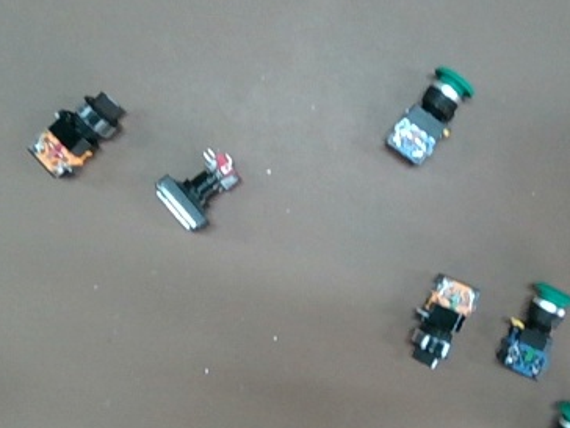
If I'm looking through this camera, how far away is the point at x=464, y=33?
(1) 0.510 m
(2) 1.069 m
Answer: 1
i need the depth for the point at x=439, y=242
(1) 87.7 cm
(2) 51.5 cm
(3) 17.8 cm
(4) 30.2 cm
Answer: 2
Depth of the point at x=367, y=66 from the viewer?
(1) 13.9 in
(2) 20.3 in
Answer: 2
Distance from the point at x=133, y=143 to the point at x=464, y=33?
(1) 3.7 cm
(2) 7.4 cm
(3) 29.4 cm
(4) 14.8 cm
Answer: 3
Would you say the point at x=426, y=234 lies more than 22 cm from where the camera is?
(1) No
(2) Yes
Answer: 2
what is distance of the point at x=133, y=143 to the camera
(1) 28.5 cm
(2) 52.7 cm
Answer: 2
